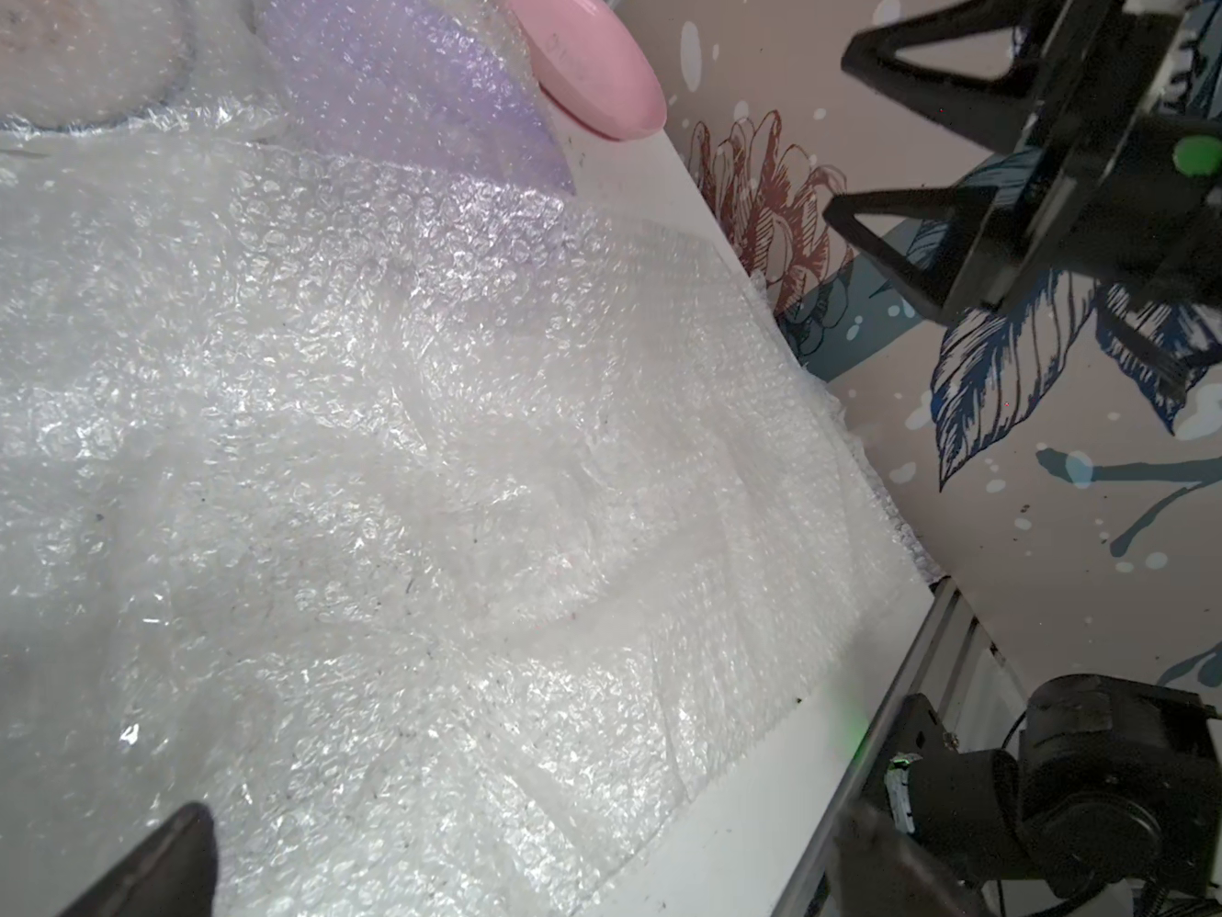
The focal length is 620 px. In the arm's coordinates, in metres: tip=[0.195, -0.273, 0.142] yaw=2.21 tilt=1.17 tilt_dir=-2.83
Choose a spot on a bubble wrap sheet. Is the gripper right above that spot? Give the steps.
Bubble wrap sheet: at (331, 496)
Going straight down, the gripper lands at: (258, 872)
Error right in the picture ≈ -0.001 m
Error up in the picture ≈ 0.120 m
Picture right, in the arm's axes = (cos(yaw), sin(yaw)) = (cos(2.21), sin(2.21)) = (-0.597, 0.803)
Picture up, in the arm's axes = (-sin(yaw), cos(yaw)) = (-0.803, -0.597)
Move = error right × picture right + error up × picture up = -0.001 × (-0.597, 0.803) + 0.120 × (-0.803, -0.597) = (-0.096, -0.072) m
Target = tip + move = (0.195, -0.273) + (-0.096, -0.072) = (0.099, -0.345) m
Length of the move = √((-0.096)² + (-0.072)²) = 0.120 m
Lined up (within 0.02 m)? 0.120 ≥ 0.02, so no
